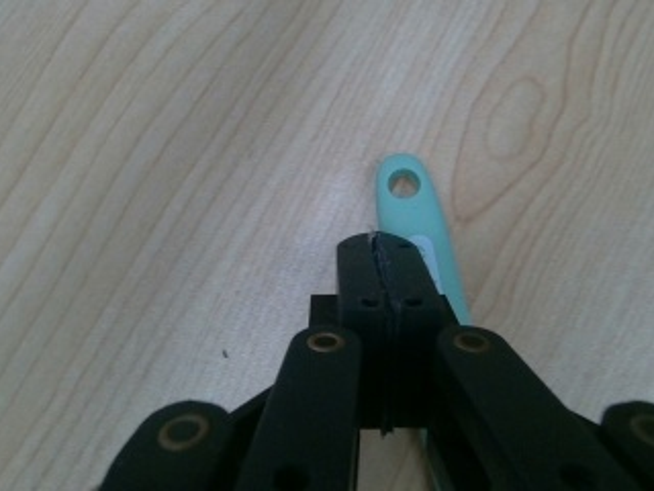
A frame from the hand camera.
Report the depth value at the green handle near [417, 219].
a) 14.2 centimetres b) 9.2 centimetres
b
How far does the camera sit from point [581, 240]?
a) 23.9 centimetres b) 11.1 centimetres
b
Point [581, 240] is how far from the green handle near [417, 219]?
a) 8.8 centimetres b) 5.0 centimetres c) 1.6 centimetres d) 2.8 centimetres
b
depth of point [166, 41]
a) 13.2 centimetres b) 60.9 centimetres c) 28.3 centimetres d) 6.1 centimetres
a
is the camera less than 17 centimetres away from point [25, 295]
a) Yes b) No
a
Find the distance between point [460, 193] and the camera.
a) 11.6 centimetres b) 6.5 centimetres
a
